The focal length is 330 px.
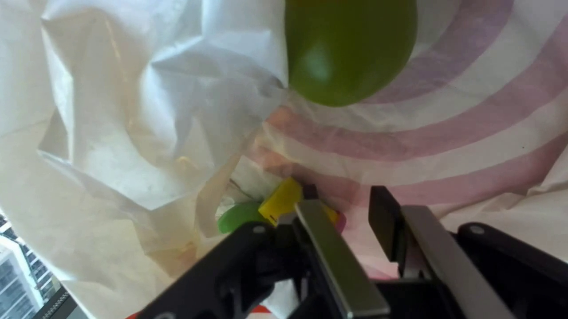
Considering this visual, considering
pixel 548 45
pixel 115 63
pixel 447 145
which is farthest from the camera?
pixel 447 145

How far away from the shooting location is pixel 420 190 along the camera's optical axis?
0.779ft

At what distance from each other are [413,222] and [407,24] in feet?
0.277

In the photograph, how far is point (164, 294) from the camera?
82mm

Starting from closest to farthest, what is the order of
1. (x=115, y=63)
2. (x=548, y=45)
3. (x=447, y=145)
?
1. (x=115, y=63)
2. (x=548, y=45)
3. (x=447, y=145)

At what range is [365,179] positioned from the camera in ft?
0.813

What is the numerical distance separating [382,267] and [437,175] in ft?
0.373

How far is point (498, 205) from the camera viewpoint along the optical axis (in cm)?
21.6

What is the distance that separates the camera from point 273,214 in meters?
0.252

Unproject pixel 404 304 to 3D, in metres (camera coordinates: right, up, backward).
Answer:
(0.031, -0.038, -0.085)

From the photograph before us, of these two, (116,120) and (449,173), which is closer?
(116,120)

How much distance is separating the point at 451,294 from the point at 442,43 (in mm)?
140

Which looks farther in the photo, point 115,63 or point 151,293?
point 151,293

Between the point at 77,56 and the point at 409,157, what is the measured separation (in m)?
0.196

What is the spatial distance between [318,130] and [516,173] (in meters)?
0.128

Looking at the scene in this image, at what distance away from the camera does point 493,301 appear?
76 mm

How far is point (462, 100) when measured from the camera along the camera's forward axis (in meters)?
0.189

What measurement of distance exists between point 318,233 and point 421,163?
141 mm

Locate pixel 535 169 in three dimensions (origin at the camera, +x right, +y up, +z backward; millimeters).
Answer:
(153, -5, -200)

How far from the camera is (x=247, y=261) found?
101mm

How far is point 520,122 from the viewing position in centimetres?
18.6

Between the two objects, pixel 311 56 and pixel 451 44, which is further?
pixel 451 44

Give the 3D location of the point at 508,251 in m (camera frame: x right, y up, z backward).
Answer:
(0.074, -0.030, -0.108)
